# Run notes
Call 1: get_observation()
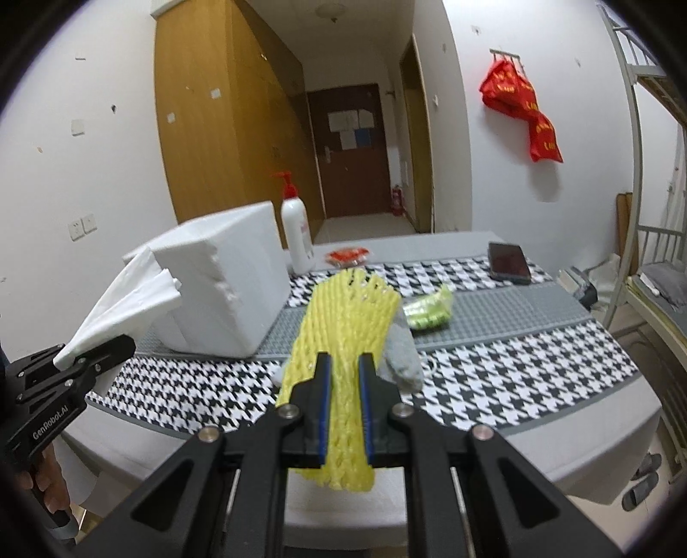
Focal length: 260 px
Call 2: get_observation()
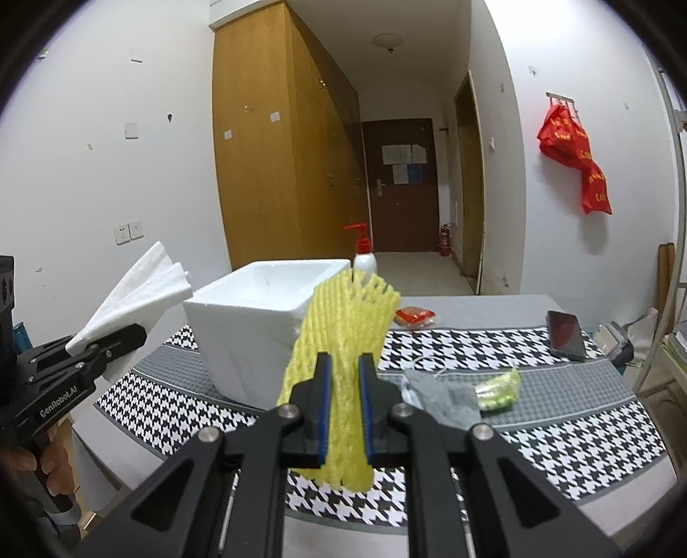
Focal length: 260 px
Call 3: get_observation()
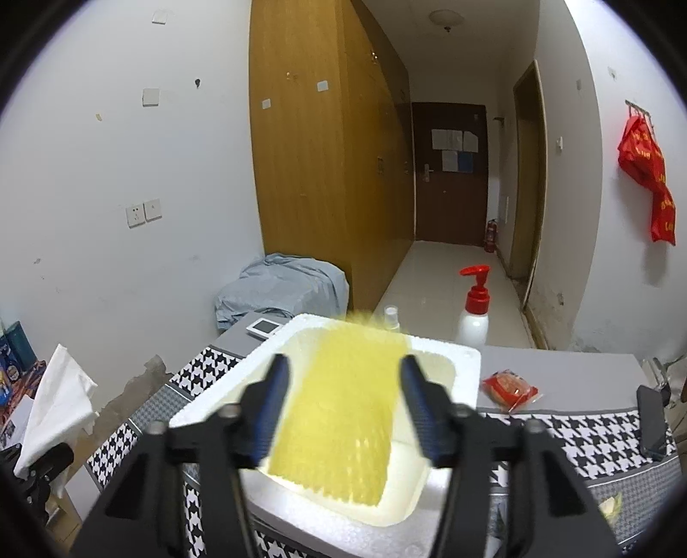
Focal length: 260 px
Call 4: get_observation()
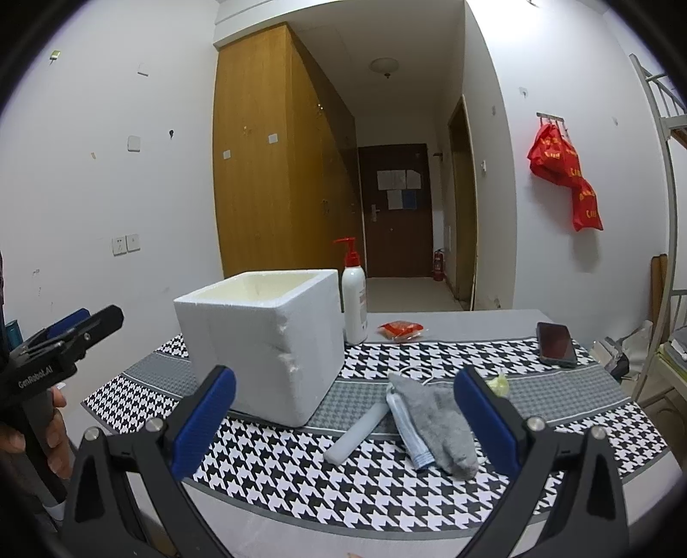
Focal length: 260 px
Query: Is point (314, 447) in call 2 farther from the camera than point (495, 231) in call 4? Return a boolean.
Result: false
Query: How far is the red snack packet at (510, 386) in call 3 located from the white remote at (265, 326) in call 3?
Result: 45.7cm
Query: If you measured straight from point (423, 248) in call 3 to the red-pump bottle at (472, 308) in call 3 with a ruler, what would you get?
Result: 332.0cm
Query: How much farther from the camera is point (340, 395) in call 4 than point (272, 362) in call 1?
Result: 5.0cm
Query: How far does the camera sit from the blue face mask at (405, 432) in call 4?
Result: 23.9cm
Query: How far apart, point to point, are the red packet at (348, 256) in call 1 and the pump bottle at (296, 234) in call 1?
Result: 10.8cm
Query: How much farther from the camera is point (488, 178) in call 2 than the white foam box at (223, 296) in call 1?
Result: 135.5cm
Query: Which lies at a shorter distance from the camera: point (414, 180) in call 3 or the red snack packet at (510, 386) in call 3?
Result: the red snack packet at (510, 386) in call 3
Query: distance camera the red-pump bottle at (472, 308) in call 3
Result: 26.9cm
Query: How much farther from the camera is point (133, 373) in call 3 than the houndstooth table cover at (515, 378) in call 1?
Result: 60.8cm
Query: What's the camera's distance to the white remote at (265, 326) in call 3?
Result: 51.8cm
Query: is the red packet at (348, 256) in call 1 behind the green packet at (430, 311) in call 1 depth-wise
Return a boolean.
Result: true
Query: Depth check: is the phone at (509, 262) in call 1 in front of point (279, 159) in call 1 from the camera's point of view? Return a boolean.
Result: true
